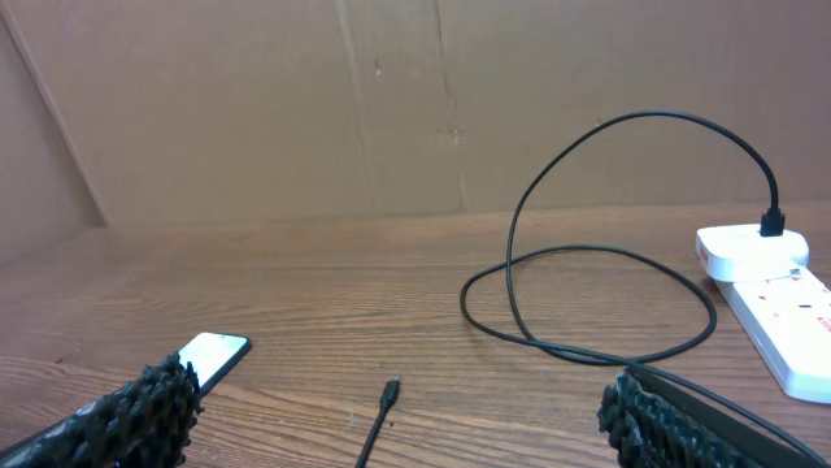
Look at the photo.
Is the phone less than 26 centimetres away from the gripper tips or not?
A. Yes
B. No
B
